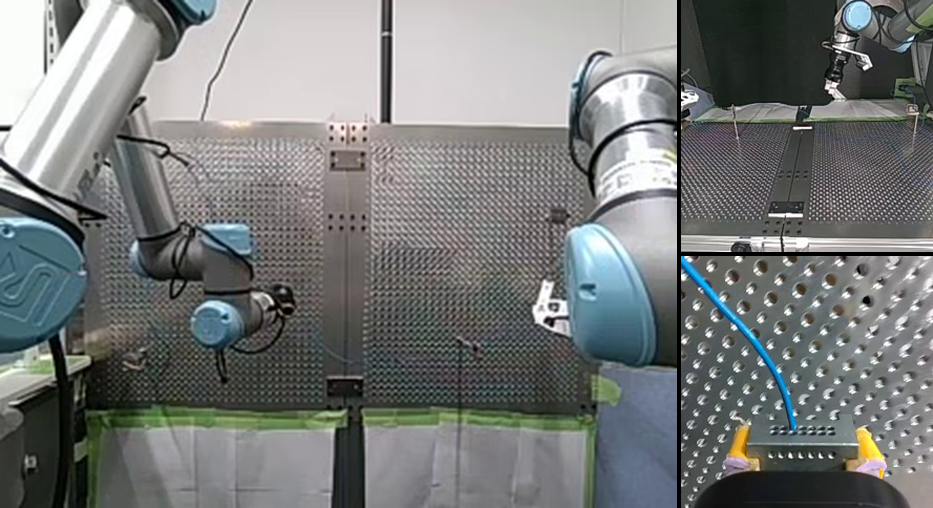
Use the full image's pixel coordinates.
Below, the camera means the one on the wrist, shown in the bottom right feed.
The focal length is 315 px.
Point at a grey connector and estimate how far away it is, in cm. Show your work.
Pixel: (801, 438)
Edge pixels: (747, 442), (857, 442)
Apparent span = 857 − 747 = 110 px
Real span ≈ 4.0 cm
Distance = focal length × real span / apparent span = 315 × 4.0 / 110 = 11.5 cm
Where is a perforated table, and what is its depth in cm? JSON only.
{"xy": [916, 361], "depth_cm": 22.1}
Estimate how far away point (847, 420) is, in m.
0.124
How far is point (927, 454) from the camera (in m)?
0.260
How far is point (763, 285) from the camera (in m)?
0.205
